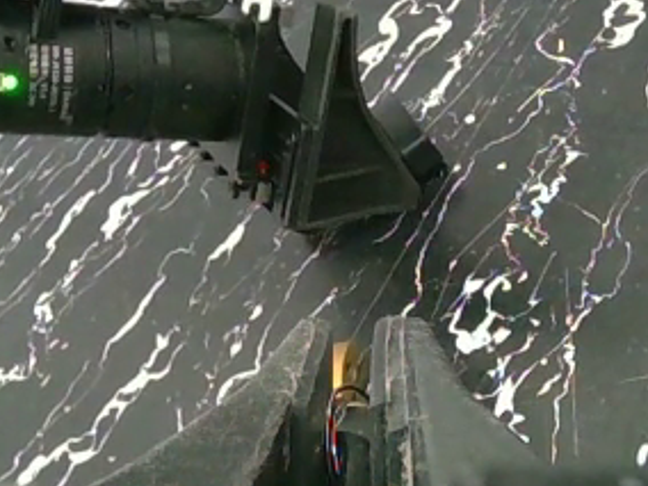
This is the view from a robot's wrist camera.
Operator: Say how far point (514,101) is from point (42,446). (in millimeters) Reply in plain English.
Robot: 313 millimeters or so.
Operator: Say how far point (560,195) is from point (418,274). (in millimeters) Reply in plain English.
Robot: 76 millimeters or so.
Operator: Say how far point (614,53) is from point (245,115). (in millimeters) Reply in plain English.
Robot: 199 millimeters or so.
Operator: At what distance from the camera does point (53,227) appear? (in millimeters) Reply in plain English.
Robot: It's 655 millimeters away.
